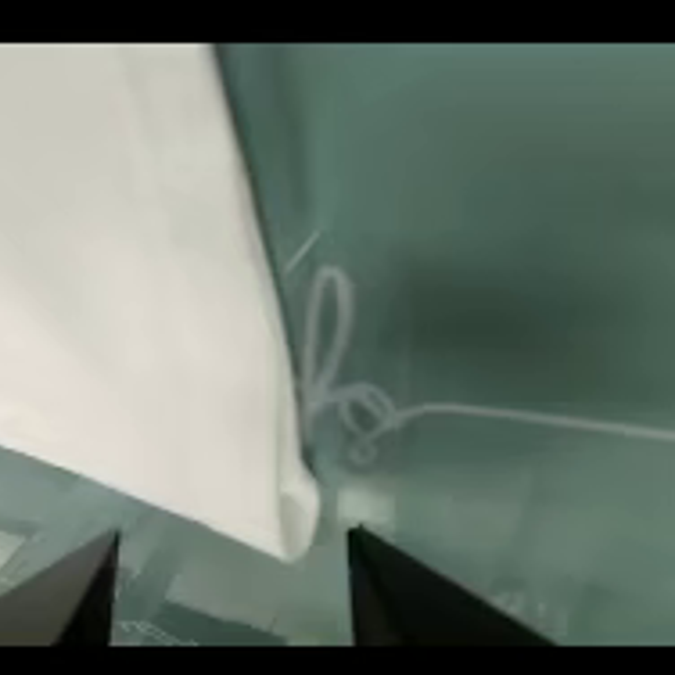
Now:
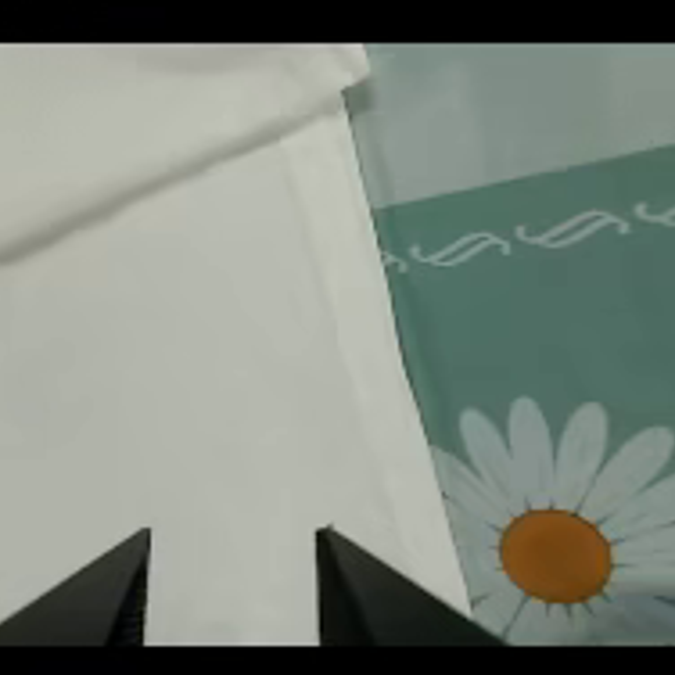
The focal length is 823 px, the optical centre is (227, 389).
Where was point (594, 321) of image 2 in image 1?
out of view
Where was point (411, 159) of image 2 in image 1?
out of view
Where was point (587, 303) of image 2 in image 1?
out of view
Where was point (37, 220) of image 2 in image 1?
out of view
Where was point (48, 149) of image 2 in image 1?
out of view
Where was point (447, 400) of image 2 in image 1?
out of view
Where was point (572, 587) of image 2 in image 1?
out of view
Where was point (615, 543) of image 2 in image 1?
out of view
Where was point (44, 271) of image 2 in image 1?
out of view
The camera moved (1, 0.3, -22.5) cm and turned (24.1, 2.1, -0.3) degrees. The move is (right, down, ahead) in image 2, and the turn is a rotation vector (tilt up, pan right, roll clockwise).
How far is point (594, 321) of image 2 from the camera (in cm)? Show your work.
Same point in image 1: out of view, so can't triangulate
Estimated depth: about 28.2 cm
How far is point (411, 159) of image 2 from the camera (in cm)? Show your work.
Same point in image 1: out of view, so can't triangulate
Estimated depth: about 28.9 cm
